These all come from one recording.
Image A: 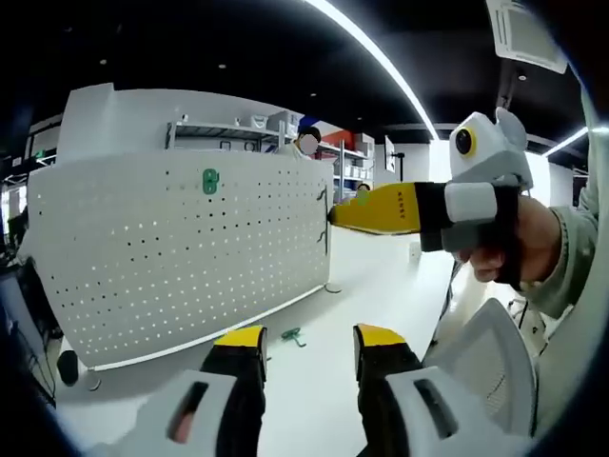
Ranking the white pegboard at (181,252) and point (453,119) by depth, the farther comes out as point (453,119).
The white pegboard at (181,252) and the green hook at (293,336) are 10.7 inches apart.
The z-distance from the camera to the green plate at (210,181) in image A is 12.1 inches.
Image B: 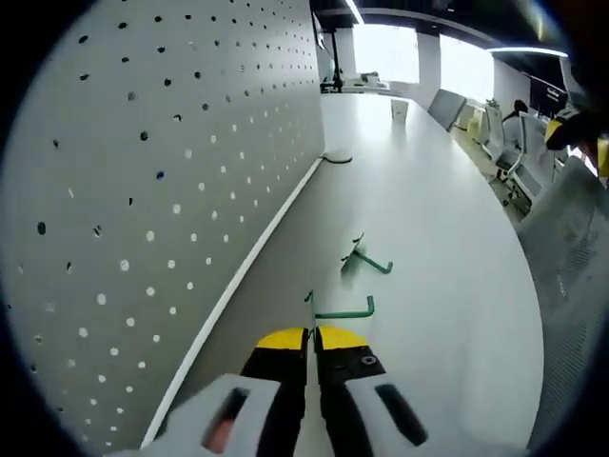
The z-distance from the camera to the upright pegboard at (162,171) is 3.6 inches.
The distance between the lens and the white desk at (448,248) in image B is 7.3 inches.
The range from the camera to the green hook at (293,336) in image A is 14.8 inches.
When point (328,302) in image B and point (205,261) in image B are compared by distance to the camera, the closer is point (205,261) in image B.
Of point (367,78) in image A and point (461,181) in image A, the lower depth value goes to point (461,181) in image A.
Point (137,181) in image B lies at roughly 3.0 inches from the camera.
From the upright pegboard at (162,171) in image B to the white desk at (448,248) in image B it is 10.5 inches.
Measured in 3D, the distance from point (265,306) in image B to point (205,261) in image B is 2.5 inches.
